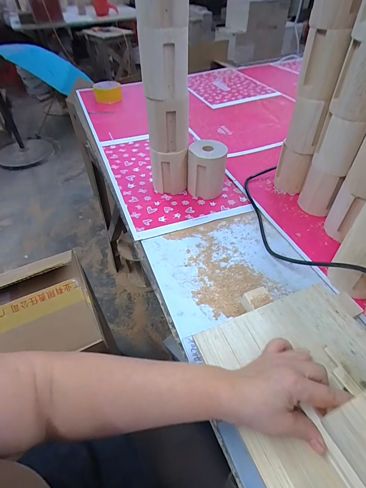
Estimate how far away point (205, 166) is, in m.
0.564
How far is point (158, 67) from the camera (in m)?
0.457
